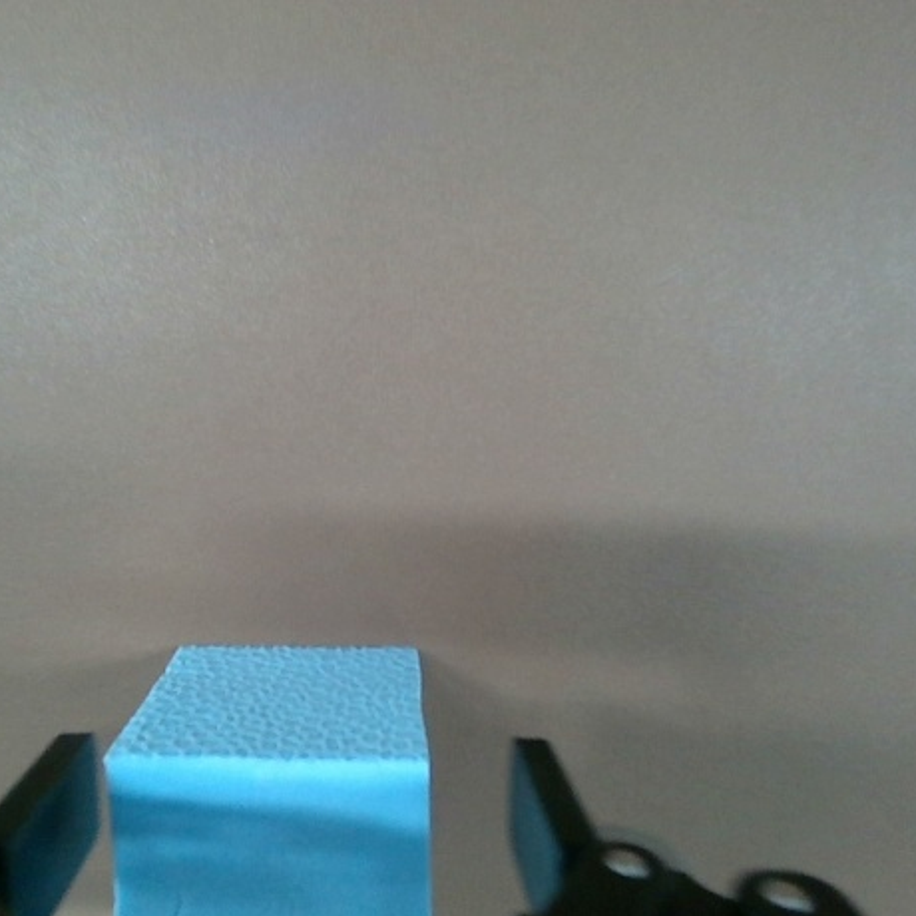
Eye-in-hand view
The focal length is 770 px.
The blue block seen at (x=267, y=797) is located 3.0 centimetres from the end effector's fingertips.
